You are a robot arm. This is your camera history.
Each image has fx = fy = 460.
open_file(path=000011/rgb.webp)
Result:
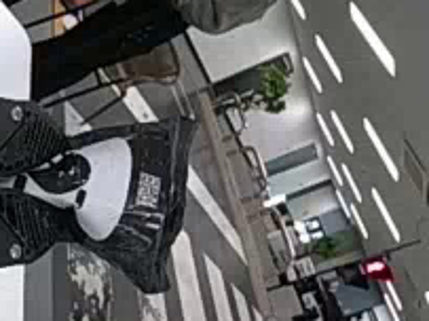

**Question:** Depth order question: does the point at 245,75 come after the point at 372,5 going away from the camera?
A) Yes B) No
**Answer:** A

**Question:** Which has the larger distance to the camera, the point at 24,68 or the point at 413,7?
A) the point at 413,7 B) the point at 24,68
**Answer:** A

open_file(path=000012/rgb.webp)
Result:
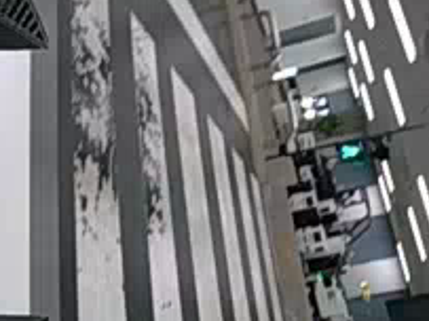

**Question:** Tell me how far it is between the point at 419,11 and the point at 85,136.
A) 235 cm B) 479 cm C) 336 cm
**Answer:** B

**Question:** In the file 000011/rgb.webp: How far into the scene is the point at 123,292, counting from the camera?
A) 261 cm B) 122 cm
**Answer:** A

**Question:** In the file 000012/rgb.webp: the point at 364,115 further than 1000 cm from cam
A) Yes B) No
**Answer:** B

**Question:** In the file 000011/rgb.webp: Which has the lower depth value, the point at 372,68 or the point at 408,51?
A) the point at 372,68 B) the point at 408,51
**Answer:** B

